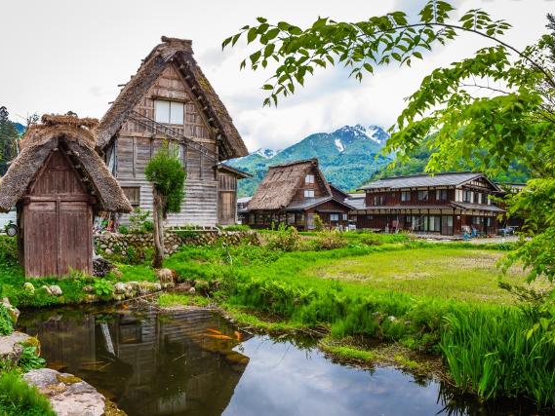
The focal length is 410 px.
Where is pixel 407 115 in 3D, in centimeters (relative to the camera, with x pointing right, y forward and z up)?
(101, 317, 72)

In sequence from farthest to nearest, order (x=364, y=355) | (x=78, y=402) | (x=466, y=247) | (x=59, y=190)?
1. (x=466, y=247)
2. (x=59, y=190)
3. (x=364, y=355)
4. (x=78, y=402)

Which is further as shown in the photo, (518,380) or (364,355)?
(364,355)

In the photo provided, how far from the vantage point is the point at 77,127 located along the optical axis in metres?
14.0

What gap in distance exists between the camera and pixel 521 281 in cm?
1307

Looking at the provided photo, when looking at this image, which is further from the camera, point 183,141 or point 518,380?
point 183,141

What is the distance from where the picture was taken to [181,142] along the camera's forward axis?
2191 centimetres

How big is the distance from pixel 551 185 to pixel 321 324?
6232 mm

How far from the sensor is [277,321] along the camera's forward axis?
9900 mm

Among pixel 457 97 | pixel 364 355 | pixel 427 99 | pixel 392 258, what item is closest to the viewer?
pixel 427 99

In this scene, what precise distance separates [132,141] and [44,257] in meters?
9.54

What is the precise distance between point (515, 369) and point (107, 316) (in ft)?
30.0

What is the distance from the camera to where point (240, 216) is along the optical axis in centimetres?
5807

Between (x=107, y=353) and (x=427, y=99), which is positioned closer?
(x=427, y=99)

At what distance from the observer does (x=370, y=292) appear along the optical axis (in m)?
9.25

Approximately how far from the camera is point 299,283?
10.9m

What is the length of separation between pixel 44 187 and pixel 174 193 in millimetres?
4655

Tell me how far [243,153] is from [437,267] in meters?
12.5

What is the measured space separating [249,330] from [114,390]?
3.56 meters

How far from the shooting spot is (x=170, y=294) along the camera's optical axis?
12.6 m

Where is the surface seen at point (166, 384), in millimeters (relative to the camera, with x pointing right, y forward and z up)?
(-1719, 6352, -2732)

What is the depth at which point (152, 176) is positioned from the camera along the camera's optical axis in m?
16.0

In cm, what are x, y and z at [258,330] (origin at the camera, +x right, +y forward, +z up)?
(-42, 922, -277)
